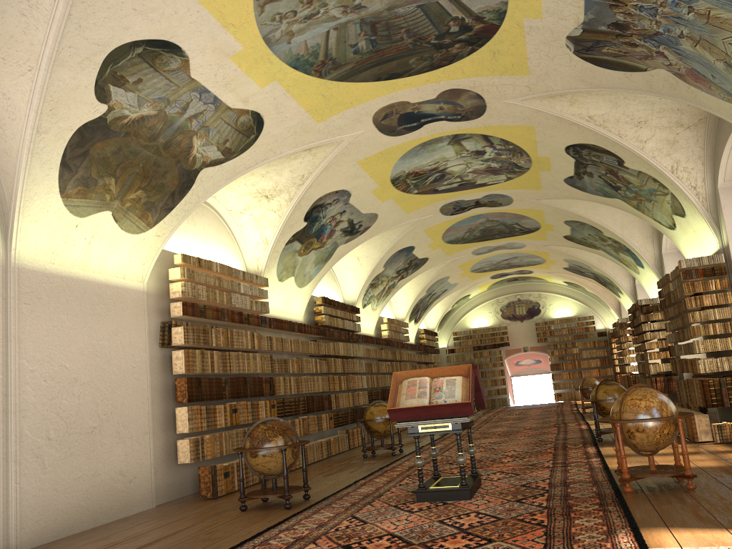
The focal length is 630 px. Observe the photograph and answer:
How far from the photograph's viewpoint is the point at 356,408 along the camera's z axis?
21744mm

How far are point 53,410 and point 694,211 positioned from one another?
43.7ft

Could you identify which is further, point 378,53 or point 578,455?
point 578,455

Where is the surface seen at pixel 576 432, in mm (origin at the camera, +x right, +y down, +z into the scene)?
(5891, 4056, 17737)

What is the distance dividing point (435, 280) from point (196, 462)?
1943cm

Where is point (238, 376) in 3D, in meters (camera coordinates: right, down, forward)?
(-3.12, 2.18, 15.48)

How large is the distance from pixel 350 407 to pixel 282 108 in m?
13.7

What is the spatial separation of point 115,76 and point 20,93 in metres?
1.28

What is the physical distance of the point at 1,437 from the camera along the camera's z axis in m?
8.79

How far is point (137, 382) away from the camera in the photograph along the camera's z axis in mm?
11643

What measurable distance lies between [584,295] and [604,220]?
18.6 meters

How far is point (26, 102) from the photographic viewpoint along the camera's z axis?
8596mm

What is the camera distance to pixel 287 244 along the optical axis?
16.9m

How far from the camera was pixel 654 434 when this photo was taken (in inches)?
339

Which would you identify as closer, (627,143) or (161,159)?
(161,159)

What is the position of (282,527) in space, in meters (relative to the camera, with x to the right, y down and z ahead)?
(-1.12, 3.22, 8.49)

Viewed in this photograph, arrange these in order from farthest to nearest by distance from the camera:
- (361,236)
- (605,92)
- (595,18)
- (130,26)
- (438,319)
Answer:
(438,319), (361,236), (605,92), (595,18), (130,26)

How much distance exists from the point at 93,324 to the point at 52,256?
1368 mm

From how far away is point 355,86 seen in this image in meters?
12.1

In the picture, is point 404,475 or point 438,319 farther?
point 438,319

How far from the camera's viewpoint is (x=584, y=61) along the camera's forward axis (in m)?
10.7

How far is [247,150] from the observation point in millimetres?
12599

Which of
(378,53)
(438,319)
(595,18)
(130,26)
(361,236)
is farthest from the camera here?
(438,319)
